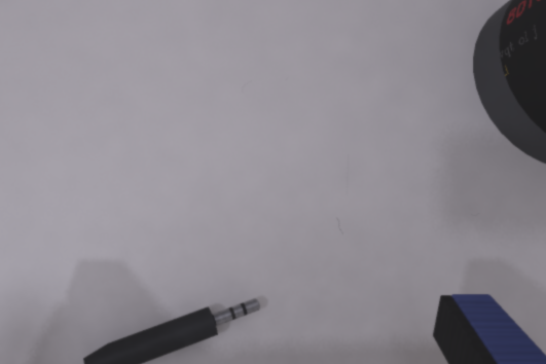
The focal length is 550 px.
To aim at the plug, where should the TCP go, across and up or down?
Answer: left 1.3 centimetres and down 2.8 centimetres
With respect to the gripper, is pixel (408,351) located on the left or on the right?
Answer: right
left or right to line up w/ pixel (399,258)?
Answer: right
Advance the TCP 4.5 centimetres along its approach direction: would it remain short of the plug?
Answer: no
